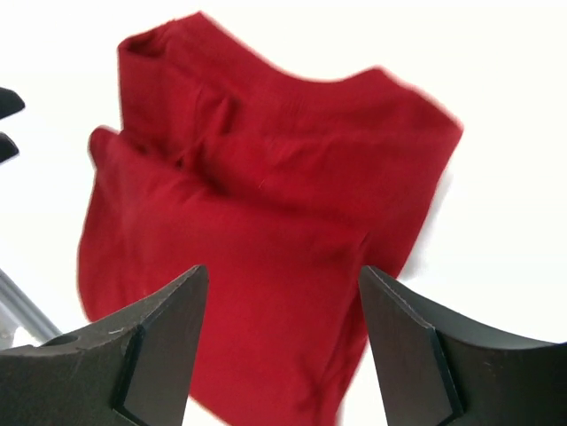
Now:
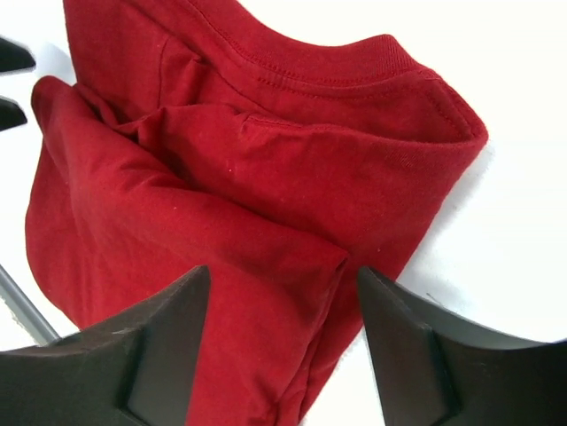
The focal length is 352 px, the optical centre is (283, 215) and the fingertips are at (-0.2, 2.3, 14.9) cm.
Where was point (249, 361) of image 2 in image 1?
[290, 348]
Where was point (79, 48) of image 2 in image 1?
[127, 102]
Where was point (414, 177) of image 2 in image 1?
[413, 163]
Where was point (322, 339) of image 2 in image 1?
[354, 315]
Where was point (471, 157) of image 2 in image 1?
[454, 145]
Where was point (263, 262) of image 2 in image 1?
[298, 254]
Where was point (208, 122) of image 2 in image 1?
[241, 145]
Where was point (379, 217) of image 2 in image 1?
[390, 199]
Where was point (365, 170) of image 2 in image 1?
[374, 164]
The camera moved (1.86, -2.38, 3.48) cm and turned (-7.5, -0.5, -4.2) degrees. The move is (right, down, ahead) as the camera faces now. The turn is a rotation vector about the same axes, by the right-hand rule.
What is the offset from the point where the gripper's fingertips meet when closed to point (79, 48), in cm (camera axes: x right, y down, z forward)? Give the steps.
Match in image 1: (127, 102)
Lens distortion: small
Corrected for the turn = (127, 102) rotated by (7.5, 0.5, 4.2) degrees = (133, 37)
Parallax in x = 133 - 79 = 54 px
Pixels from centre = 133 - 283 = -150 px
Depth = (focal length · move right - pixels from centre · move ahead) / parallax = (352 · 1.86 - (-150) · 3.48) / 54 = (654.72 - (-522)) / 54 = 1176.72 / 54 = 21.8 cm
Right of the camera = (x - centre x) · depth / focal length = (79 - 283) · 21.8 / 352 = -12.6 cm
Down from the camera = (y - centre y) · depth / focal length = (48 - 215) · 21.8 / 352 = -10.3 cm
Offset = (right, down, depth) - fingertips = (-12.6, -10.3, 21.8) - (-0.2, 2.3, 14.9) = (-12.4, -12.6, 6.9) cm
Between the fingers? no
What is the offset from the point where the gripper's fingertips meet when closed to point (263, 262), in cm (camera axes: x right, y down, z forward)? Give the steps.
Match in image 1: (298, 254)
Lens distortion: small
Corrected for the turn = (298, 254) rotated by (7.5, 0.5, 4.2) degrees = (300, 209)
Parallax in y = 209 - 262 = -53 px
Pixels from centre = 209 - 215 = -6 px
Depth = (focal length · move down - pixels from centre · move ahead) / parallax = (352 · (-2.38) - (-6) · 3.48) / (-53) = (-837.76 - (-20.88)) / (-53) = -816.88 / (-53) = 15.4 cm
Right of the camera = (x - centre x) · depth / focal length = (263 - 283) · 15.4 / 352 = -0.9 cm
Down from the camera = (y - centre y) · depth / focal length = (262 - 215) · 15.4 / 352 = 2.1 cm
Offset = (right, down, depth) - fingertips = (-0.9, 2.1, 15.4) - (-0.2, 2.3, 14.9) = (-0.7, -0.2, 0.5) cm
Between the fingers? maybe
